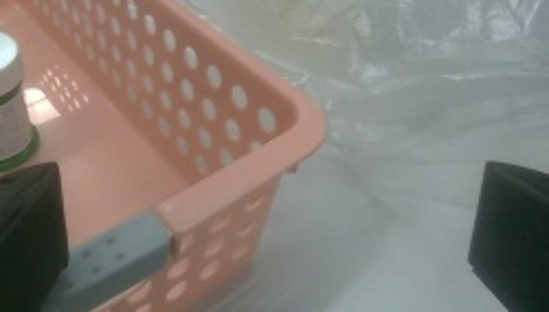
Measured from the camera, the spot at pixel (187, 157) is 8.6 inches away.
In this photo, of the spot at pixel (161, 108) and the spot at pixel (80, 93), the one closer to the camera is the spot at pixel (161, 108).
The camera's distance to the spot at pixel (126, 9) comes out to 8.3 inches.
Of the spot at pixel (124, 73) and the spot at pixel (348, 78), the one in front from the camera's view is the spot at pixel (124, 73).
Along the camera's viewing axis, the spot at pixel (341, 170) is 10.2 inches out.
